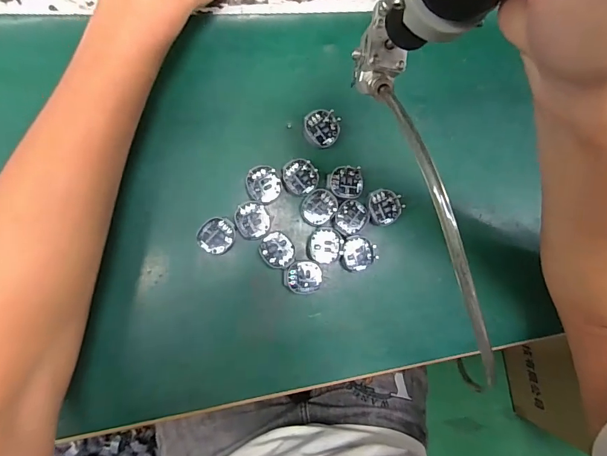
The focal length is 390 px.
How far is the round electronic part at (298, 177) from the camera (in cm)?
30.1
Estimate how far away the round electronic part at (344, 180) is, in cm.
30.8
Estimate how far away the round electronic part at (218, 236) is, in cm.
28.8
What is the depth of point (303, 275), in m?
0.30
